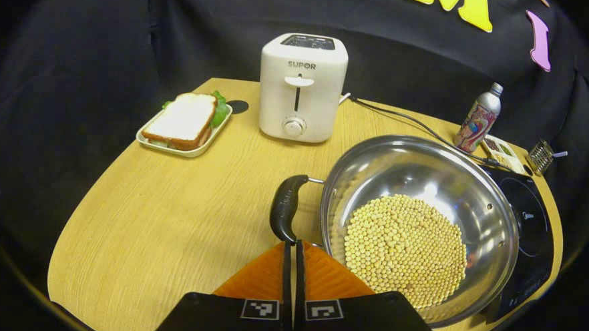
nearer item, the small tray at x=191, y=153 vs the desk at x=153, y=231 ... the desk
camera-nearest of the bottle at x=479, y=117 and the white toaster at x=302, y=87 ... the white toaster
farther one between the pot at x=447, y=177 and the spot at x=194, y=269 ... the pot at x=447, y=177
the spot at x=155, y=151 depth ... 0.29 metres
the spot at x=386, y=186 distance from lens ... 0.27 metres
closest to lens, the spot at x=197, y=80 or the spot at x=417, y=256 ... the spot at x=417, y=256
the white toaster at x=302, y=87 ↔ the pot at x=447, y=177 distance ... 0.26 metres
